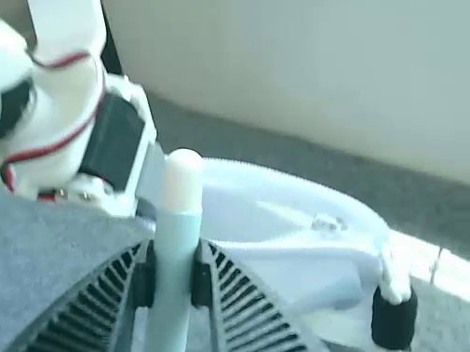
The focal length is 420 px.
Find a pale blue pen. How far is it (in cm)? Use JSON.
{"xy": [173, 228], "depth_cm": 11.7}
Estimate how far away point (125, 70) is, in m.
0.783
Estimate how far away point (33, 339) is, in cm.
8.3
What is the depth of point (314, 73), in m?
0.512
